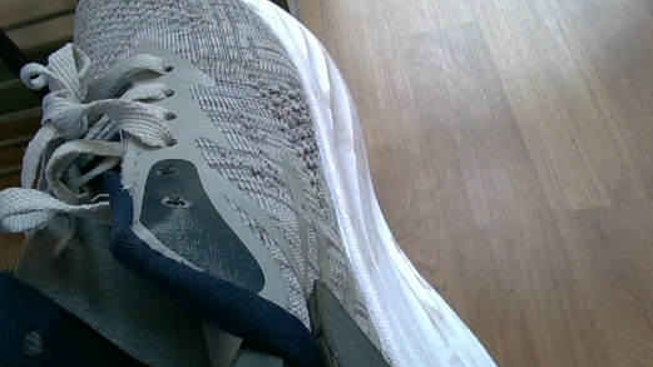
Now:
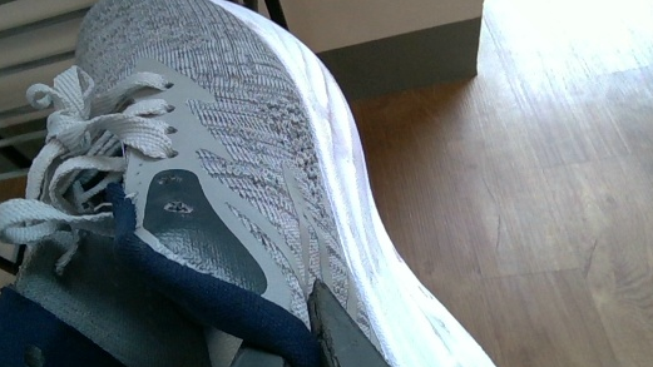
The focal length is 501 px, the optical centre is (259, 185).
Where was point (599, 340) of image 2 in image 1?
[598, 344]
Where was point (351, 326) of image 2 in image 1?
on the gripper
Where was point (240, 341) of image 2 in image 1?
on the gripper
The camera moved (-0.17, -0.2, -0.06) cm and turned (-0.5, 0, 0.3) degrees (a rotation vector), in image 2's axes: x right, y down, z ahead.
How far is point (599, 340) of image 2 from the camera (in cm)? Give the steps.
Same point in image 1: (598, 344)
Lens distortion: small
Corrected for the turn = (598, 344) rotated by (0.5, 0, -0.3) degrees = (598, 337)
Parallax in y = 337 - 340 = -3 px, too small to triangulate
Estimated depth ≈ 53.0 cm
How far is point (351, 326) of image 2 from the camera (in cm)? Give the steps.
Same point in image 1: it moves with the camera, so can't triangulate
Estimated depth ≈ 8.1 cm
